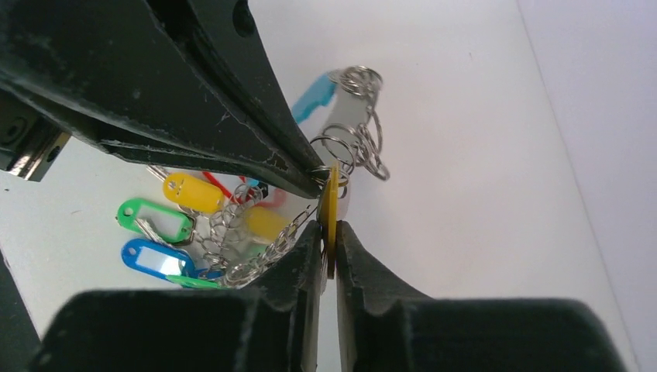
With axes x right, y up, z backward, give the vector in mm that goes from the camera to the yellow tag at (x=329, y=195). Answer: (-1, -4, -133)
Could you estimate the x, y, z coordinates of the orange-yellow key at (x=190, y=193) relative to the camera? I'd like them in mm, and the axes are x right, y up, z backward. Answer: (-104, -5, -245)
